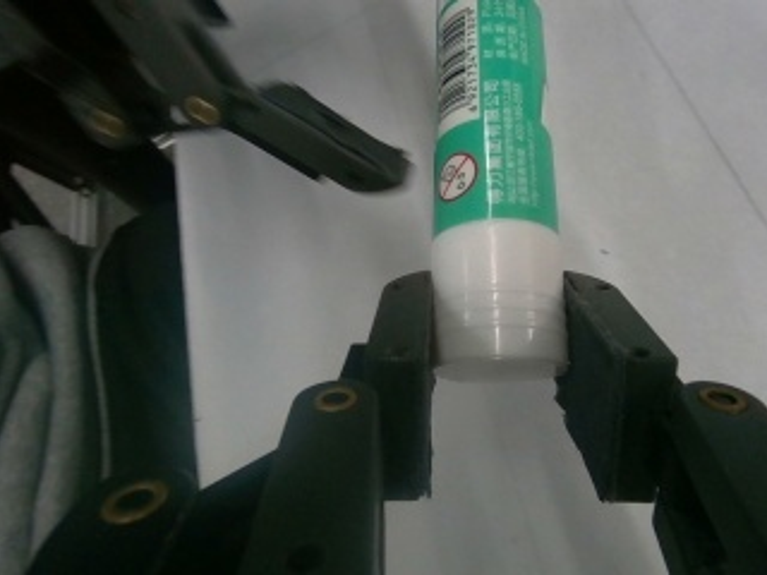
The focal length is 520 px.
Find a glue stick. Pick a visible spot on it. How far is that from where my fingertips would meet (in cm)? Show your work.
Where the fingertips would meet: pixel (490, 327), depth ≈ 11.2 cm
Glue stick: pixel (497, 271), depth ≈ 8.5 cm
Forward = object depth − fingertip depth = 8.5 − 11.2 = -2.7 cm
Right of the fingertips ≈ -0.1 cm
Down from the fingertips ≈ -1.1 cm
Total distance = √(forward² + right² + down²) = √((-2.7)² + (-0.1)² + (-1.1)²) = 2.9 cm
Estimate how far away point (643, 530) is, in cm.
13.2
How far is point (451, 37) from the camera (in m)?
0.095
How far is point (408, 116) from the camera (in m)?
0.202
